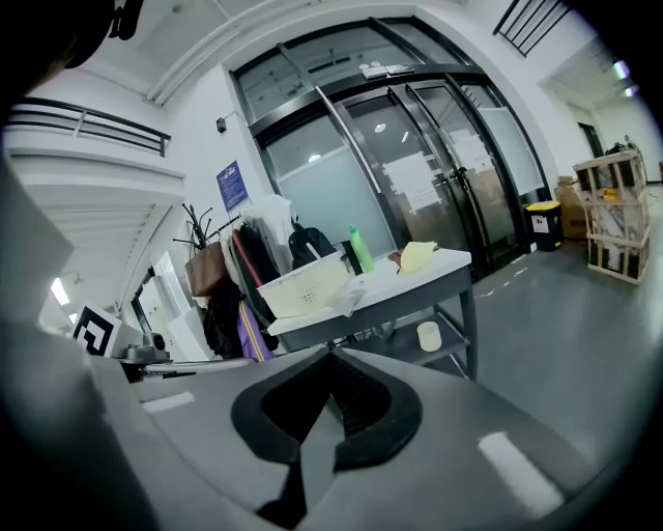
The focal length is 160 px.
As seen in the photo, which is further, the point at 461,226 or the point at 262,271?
the point at 461,226

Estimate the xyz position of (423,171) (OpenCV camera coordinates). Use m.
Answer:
(0.936, -0.986, 1.319)

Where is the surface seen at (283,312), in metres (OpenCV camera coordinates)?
(-0.180, 0.166, 0.563)

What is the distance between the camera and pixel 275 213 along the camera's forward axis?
1.117 meters

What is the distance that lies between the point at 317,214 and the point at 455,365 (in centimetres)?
164.6

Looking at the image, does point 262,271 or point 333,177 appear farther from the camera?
point 333,177

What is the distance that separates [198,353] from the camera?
3.745ft

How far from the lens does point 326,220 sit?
158.5cm

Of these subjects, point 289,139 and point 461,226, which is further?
point 289,139

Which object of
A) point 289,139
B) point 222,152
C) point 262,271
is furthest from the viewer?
point 289,139

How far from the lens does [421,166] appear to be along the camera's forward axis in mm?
1312

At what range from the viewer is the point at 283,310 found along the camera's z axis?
558mm

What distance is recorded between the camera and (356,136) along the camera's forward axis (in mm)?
1296

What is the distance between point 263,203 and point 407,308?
1225mm

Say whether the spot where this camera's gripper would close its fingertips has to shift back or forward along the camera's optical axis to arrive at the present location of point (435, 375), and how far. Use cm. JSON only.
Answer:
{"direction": "back", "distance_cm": 4.9}

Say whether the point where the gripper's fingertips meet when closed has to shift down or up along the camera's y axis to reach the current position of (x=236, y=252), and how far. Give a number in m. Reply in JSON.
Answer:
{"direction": "up", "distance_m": 0.164}

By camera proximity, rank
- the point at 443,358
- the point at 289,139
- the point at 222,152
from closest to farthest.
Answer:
the point at 443,358, the point at 222,152, the point at 289,139

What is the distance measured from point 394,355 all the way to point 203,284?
1145mm

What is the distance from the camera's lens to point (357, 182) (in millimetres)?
1469

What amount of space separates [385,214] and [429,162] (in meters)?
0.773

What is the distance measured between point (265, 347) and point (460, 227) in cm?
210.2

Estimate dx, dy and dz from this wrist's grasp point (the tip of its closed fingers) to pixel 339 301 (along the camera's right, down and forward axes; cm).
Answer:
(3.2, 5.1, 38.0)

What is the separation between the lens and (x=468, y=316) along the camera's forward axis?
1.440ft

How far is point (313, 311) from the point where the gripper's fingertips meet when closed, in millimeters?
404

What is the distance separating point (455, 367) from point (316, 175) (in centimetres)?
191.3

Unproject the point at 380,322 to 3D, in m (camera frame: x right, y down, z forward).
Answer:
(0.152, 0.165, 0.458)

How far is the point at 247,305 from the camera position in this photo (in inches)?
38.60
